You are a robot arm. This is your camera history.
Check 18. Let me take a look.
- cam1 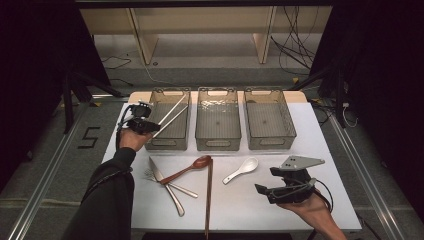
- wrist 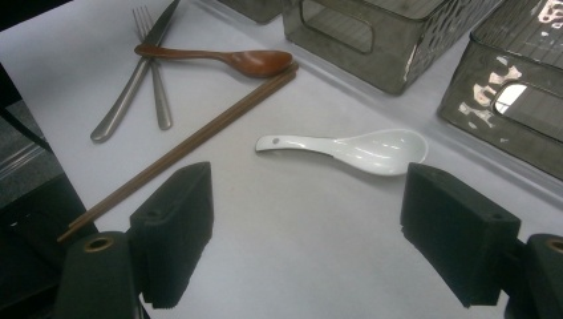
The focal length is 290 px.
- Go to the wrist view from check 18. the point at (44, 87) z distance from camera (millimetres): 330
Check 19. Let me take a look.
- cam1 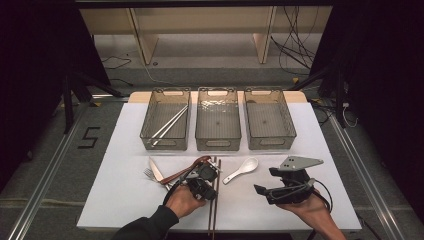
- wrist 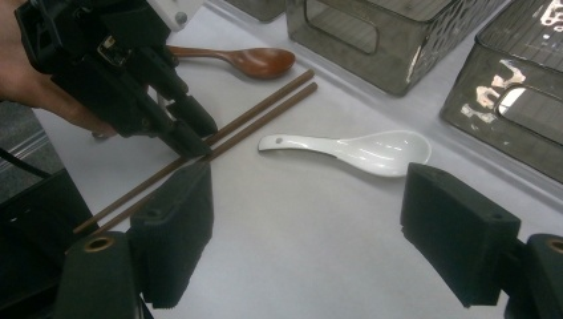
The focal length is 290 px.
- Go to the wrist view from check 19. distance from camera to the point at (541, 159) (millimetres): 206
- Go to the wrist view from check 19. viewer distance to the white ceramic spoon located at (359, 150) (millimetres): 228
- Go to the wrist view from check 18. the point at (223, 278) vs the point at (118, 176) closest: point at (223, 278)
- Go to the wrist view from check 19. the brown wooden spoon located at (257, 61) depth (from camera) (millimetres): 287
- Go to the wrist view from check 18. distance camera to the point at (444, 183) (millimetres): 84
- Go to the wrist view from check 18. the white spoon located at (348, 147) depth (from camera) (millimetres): 229
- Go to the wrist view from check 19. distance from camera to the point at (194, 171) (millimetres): 88
